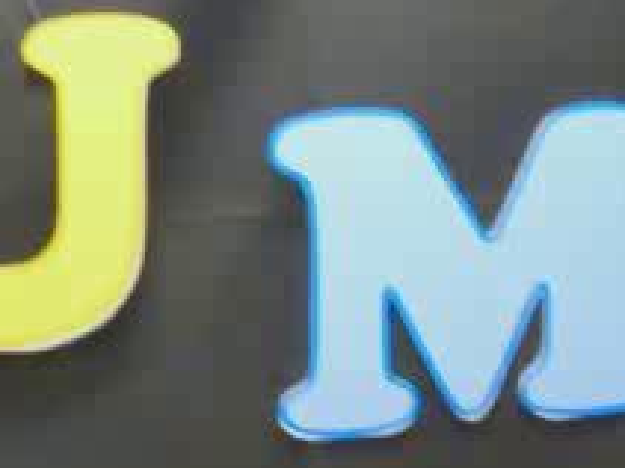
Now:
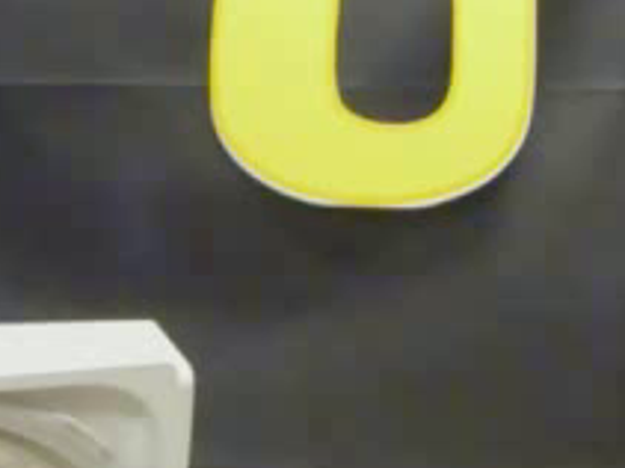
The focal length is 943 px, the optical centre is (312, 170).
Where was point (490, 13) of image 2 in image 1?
[96, 144]
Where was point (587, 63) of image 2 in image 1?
[214, 188]
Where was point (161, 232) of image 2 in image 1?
out of view
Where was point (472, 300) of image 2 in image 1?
[100, 442]
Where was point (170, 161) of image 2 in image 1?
out of view
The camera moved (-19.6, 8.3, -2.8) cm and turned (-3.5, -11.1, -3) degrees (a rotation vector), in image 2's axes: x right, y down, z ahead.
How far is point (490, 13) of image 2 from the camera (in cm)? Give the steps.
Match in image 1: (96, 144)
Lens distortion: too large to triangulate
Depth ~ 88.1 cm
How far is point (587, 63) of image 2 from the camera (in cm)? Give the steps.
Match in image 1: (214, 188)
Lens distortion: too large to triangulate
Depth ~ 87.5 cm
